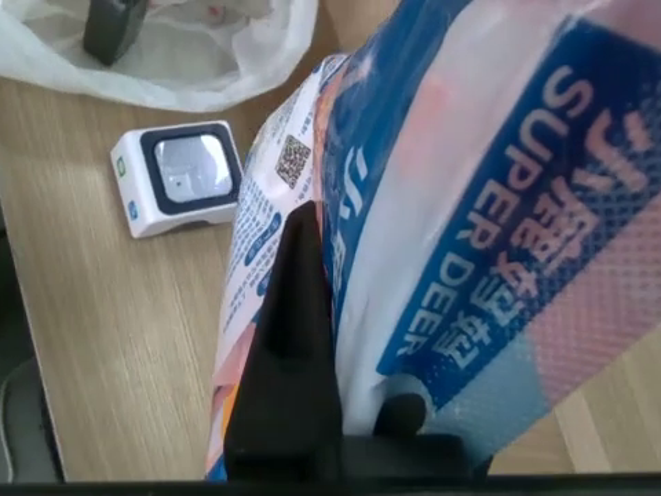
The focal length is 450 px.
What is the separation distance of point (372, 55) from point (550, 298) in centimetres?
4.6

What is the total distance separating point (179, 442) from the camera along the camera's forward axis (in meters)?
0.42

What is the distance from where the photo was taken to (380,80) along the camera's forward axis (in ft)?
0.23

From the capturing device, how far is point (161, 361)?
424mm

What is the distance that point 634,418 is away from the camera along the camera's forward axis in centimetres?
37.3

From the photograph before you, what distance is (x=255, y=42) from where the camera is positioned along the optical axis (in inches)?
20.49

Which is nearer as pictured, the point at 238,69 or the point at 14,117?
the point at 14,117

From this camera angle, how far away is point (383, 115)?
0.07 meters

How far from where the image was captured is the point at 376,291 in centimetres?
6.5

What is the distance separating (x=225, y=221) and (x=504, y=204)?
0.46 metres

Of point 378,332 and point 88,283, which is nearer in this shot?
point 378,332

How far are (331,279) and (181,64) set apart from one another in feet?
1.64

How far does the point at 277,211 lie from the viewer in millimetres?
131

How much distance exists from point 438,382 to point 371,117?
0.04m

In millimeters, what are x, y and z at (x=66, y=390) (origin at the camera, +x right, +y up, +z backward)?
(-232, -125, -374)

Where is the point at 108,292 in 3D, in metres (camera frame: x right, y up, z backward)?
(-0.210, -0.042, -0.407)

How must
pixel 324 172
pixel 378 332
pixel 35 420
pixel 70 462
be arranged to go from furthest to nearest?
1. pixel 35 420
2. pixel 70 462
3. pixel 324 172
4. pixel 378 332

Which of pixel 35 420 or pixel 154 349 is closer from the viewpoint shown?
pixel 154 349

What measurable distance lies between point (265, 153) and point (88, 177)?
0.35 meters

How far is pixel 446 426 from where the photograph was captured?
0.07 metres

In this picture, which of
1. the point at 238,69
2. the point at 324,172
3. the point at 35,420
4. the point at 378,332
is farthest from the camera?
the point at 35,420

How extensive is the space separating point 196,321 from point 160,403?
0.276 feet

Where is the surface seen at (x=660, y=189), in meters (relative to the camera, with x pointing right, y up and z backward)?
(0.033, 0.006, -0.048)
